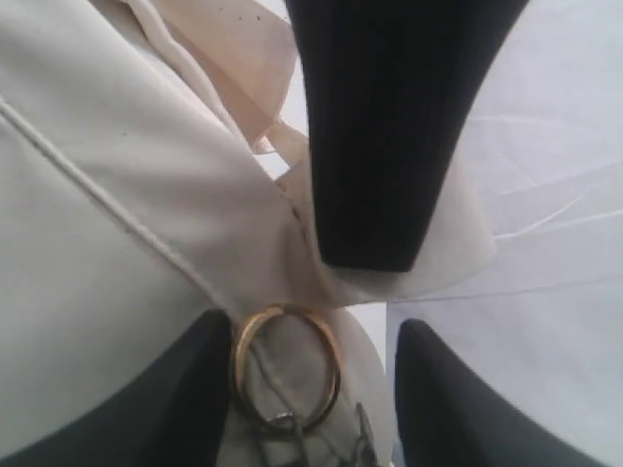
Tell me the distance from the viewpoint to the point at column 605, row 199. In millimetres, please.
The point at column 605, row 199 has a depth from the camera of 424 millimetres.
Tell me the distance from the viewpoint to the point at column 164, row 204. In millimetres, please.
The point at column 164, row 204 has a depth from the camera of 122 millimetres.
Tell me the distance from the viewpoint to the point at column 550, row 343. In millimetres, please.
The point at column 550, row 343 has a depth from the camera of 430 millimetres.
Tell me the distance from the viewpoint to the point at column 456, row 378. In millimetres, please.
The point at column 456, row 378 has a depth from the camera of 91 millimetres.
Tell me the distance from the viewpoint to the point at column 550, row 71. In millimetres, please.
The point at column 550, row 71 has a depth from the camera of 495 millimetres.
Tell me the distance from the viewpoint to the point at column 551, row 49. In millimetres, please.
The point at column 551, row 49 has a depth from the camera of 502 millimetres.
